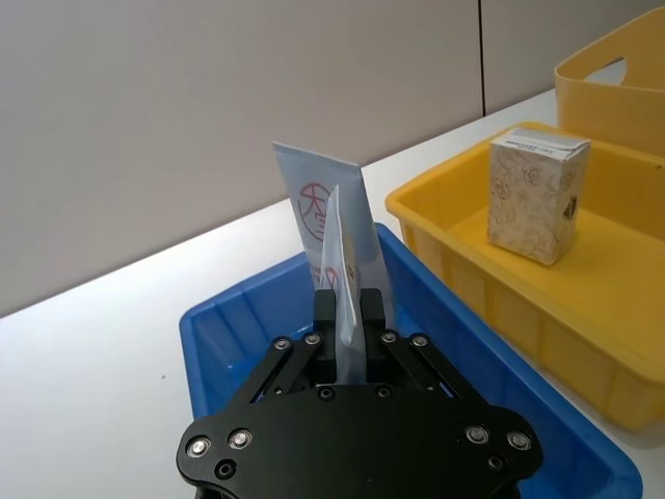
camera distance difference the point at (82, 117) vs the point at (363, 475): 0.29 m
the point at (41, 219) camera distance: 0.42 m
the point at (45, 454) ↔ the point at (560, 164) distance: 0.42 m
the point at (137, 84) z-depth: 0.39 m
closer: the point at (276, 367) or the point at (45, 454): the point at (276, 367)
distance camera to the point at (560, 164): 0.27 m
the point at (41, 219) → the point at (82, 117) length: 0.12 m
